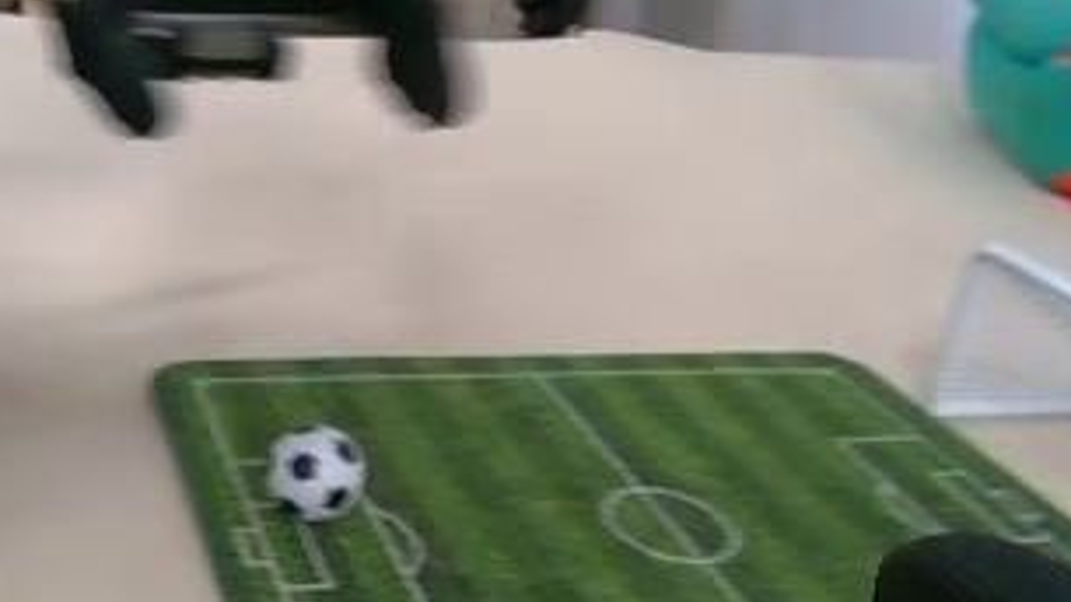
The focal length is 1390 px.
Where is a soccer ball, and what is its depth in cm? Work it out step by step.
Position in the image: (320, 474)
Opposite edges: (271, 474), (365, 474)
Size in the image = 365 - 271 = 94 px
Actual size ≈ 2.2 cm
Distance from the camera = focal length * actual size / size in the image = 1390 * 2.2 / 94 = 32.5 cm
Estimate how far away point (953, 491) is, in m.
0.375
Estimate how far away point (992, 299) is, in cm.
40.5
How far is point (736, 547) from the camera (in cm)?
33.6
